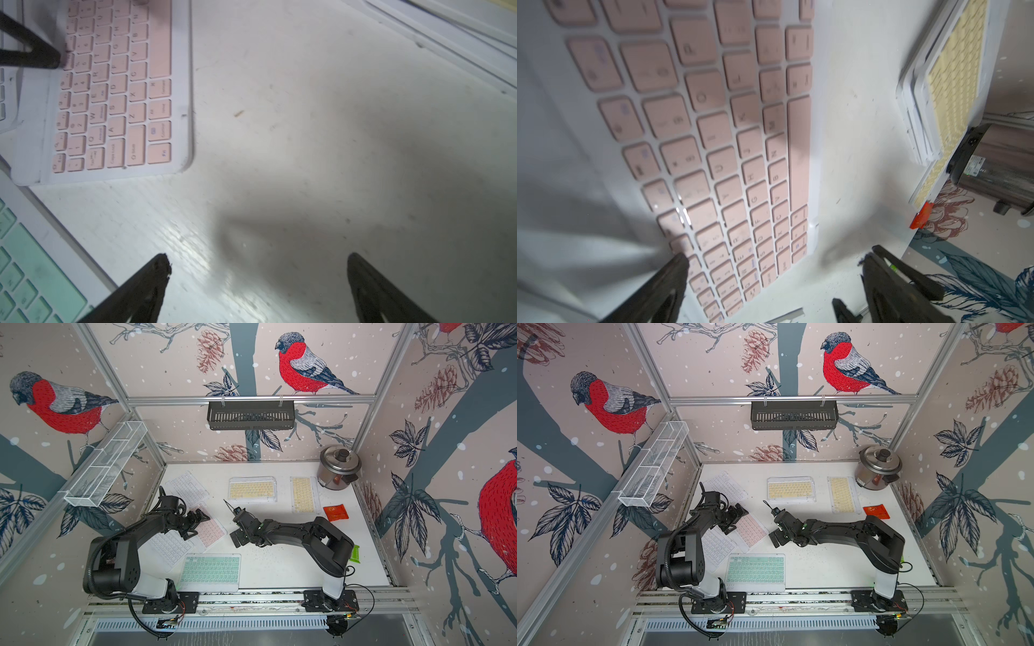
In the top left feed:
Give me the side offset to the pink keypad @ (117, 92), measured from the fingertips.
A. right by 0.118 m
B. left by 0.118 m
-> B
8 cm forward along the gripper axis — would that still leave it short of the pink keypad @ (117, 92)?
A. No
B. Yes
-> B
